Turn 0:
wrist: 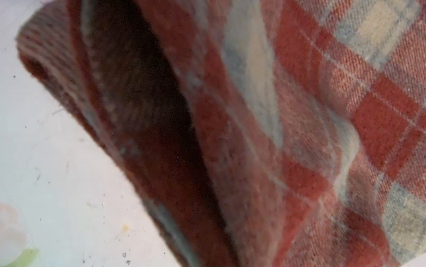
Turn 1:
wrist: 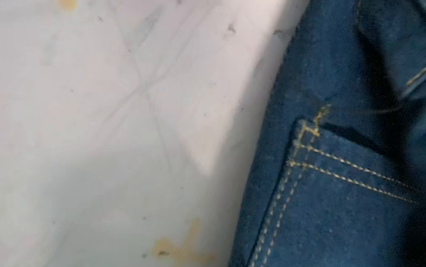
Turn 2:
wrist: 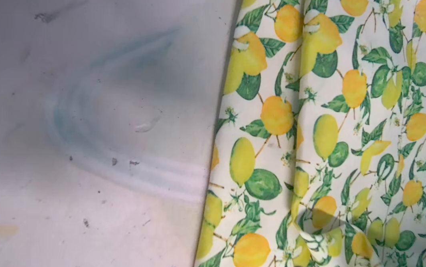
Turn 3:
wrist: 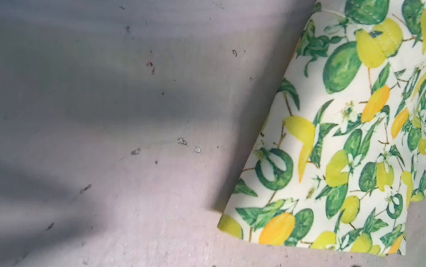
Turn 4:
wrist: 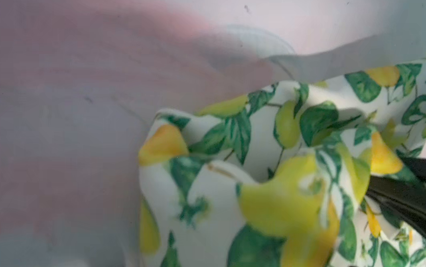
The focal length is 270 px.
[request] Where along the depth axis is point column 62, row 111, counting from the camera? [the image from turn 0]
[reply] 17.4 cm.
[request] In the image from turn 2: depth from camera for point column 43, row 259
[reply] 13.0 cm.
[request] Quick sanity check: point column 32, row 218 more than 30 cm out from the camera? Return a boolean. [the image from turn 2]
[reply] False
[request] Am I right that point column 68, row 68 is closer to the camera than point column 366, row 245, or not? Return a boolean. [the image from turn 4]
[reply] True
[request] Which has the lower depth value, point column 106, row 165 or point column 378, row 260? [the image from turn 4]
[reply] Point column 106, row 165.
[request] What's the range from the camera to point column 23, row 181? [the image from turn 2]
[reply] 12.3 cm.
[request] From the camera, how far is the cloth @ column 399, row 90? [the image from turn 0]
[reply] 17.7 cm.
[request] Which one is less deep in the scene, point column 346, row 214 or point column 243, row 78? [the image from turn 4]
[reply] Point column 346, row 214.
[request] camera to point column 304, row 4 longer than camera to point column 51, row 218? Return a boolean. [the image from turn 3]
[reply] True
